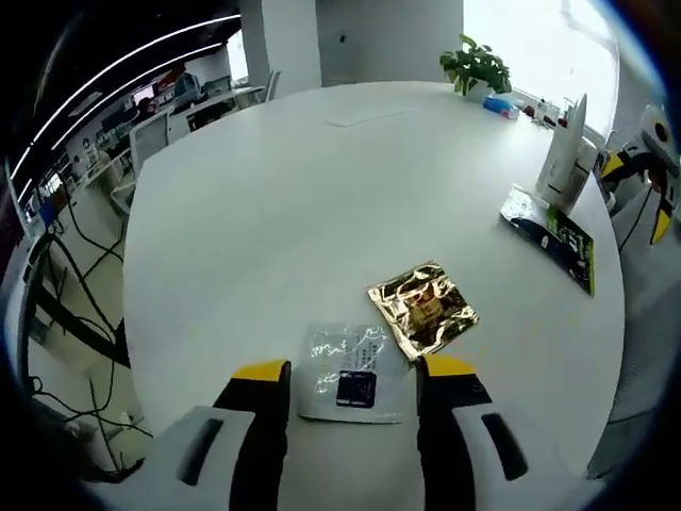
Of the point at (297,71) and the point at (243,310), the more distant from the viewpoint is the point at (297,71).
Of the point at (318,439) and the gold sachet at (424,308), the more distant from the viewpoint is the gold sachet at (424,308).
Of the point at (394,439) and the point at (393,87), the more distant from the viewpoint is the point at (393,87).
